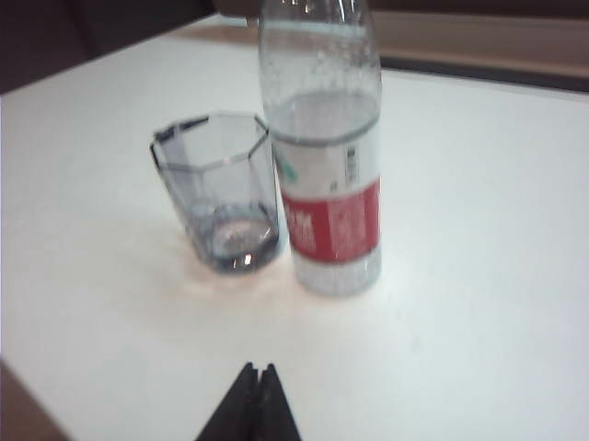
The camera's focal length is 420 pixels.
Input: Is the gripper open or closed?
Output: It looks closed.
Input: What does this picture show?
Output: A clear bottle with a red and white label stands beside an empty-looking glass on a white surface, with a dark pointed tip in the foreground.
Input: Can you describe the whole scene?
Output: A clear glass with angular sides and a transparent bottle with a red and white label stand next to each other on a white surface. A dark, pointed tip pokes in from the bottom edge. The image is rather blurry, and darker areas show beyond the surface at the top.
Input: What's the distance from my viewpoint to the spot at pixel 352,142? [cm]
Output: The range from the camera to the spot at pixel 352,142 is 21.0 centimeters.
Input: Tell me if the point at 222,192 is nearer to the camera than 50 centimeters.
Output: Yes.
Input: Which sits in front relative to the camera, the spot at pixel 343,401 or the spot at pixel 345,317?
Output: Of the two, the spot at pixel 343,401 and the spot at pixel 345,317, the one nearest the camera is the spot at pixel 343,401.
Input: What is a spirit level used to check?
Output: It checks whether a surface is perfectly horizontal or vertical.
Input: what depth is the spot at pixel 242,33 at
[cm]
Output: The depth at the spot at pixel 242,33 is 87.8 centimeters.
